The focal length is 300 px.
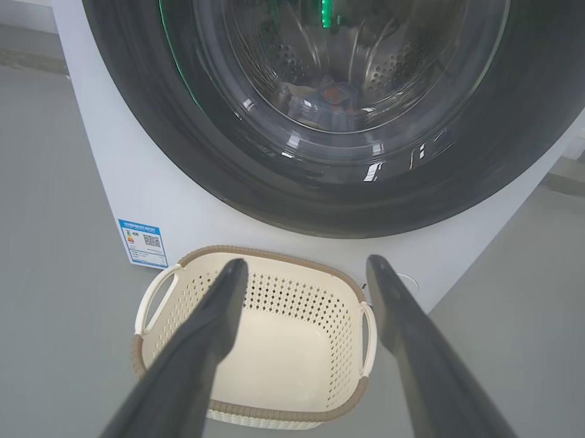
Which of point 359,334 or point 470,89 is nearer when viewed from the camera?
point 470,89

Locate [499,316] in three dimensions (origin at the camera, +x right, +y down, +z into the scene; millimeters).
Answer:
(443, 210, 608)

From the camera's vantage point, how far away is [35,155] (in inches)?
28.21

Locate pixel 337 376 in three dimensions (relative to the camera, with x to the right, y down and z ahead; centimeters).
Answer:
(6.6, 23.3, 44.0)

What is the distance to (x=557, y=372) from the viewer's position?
0.53 meters

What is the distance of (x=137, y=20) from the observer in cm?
26.5

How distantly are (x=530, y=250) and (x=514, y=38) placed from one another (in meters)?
0.77

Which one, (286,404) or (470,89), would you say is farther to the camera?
(286,404)

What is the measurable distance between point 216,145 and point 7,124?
0.78 m

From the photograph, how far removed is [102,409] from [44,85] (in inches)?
38.25

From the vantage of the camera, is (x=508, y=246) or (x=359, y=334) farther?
(x=508, y=246)

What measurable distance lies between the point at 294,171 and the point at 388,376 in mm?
372

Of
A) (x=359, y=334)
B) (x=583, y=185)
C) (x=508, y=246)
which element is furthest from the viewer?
(x=583, y=185)

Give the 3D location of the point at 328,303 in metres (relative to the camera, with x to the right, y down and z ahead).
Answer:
(0.059, 0.141, 0.495)

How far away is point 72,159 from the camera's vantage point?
73.4cm

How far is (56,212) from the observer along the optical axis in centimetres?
63.4

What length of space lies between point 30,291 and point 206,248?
1.041ft

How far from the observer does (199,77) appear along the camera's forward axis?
0.31 meters

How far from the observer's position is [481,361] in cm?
52.5

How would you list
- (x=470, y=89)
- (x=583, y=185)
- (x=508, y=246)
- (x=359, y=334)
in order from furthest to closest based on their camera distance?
(x=583, y=185), (x=508, y=246), (x=359, y=334), (x=470, y=89)

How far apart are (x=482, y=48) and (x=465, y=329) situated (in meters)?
0.52

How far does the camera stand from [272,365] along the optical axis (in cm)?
48.4

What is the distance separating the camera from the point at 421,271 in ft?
1.58
